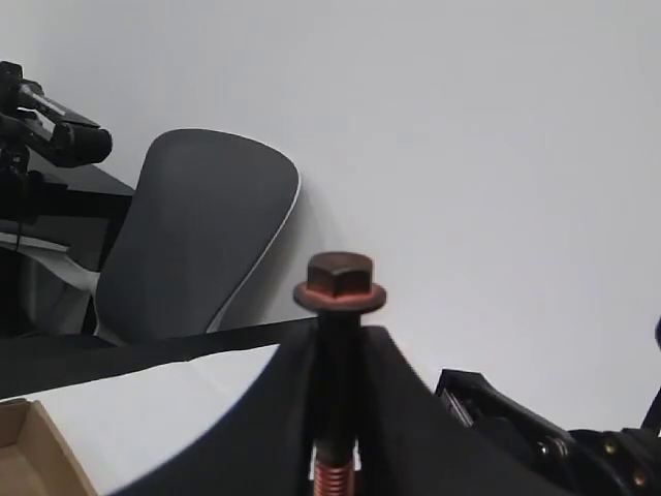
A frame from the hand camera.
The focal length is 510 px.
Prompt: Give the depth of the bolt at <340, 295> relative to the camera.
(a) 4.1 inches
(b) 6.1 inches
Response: a

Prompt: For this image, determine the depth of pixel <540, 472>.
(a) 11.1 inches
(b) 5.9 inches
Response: b

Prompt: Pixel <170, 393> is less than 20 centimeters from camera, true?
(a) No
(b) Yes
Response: a

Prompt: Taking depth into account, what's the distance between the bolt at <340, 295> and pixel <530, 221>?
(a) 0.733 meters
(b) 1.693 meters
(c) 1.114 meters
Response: a

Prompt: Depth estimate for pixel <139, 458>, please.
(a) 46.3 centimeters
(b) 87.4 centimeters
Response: a

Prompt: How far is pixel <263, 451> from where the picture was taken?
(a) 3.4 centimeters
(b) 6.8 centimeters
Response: b

